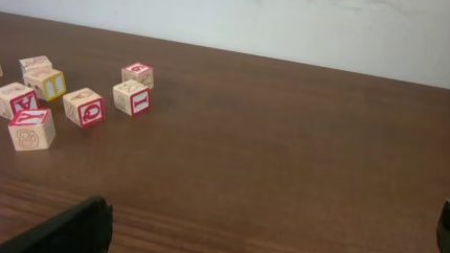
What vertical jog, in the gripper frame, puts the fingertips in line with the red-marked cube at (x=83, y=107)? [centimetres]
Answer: 10.0 cm down
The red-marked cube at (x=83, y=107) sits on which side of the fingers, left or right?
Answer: left
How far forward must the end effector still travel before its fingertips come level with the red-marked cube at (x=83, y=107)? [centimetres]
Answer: approximately 26.0 cm
